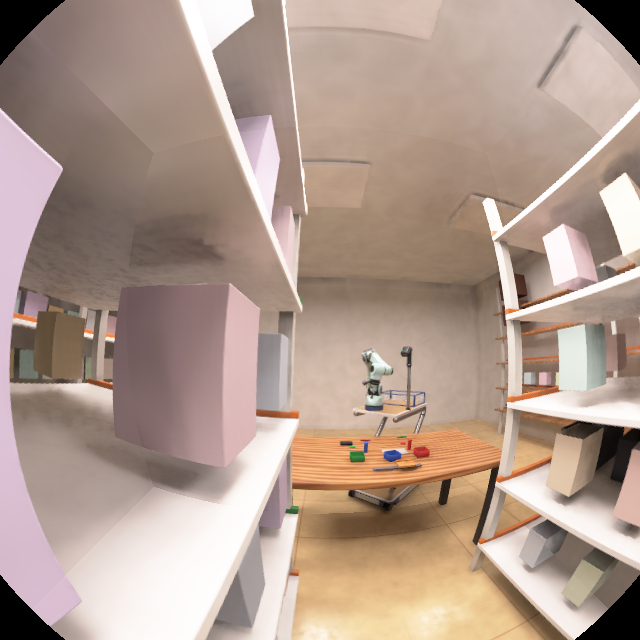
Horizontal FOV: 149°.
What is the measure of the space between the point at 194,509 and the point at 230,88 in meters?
0.873

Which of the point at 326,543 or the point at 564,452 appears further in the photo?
the point at 326,543

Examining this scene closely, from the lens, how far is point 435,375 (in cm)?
485.4

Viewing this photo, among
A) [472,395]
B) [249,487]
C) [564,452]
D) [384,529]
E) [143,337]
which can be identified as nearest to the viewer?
[143,337]

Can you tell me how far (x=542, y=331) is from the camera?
2541mm

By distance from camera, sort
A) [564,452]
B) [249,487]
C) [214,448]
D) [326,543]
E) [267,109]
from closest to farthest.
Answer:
1. [214,448]
2. [249,487]
3. [267,109]
4. [564,452]
5. [326,543]

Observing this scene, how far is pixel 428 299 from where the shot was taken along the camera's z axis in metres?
5.140

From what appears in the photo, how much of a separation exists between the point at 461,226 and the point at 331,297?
304.1 centimetres

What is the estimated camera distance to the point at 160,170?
0.647ft

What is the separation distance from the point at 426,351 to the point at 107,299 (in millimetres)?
5315

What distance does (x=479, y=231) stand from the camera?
2.742 meters

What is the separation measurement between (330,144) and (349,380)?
4.187 meters

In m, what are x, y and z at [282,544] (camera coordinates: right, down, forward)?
(-0.132, 0.788, 0.604)

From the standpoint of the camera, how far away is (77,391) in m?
0.690

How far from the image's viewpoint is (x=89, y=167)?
0.153 meters

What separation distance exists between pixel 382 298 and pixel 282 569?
199.03 inches

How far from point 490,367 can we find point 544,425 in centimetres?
196.9

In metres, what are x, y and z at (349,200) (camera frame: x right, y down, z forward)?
(0.323, -1.308, 2.470)

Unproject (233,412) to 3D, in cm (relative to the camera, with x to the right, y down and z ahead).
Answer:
(-12.7, 13.6, 33.0)

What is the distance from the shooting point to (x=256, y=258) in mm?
459

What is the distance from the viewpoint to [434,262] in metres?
4.131

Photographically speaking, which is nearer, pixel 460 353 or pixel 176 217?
pixel 176 217

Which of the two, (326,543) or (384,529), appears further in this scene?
(384,529)
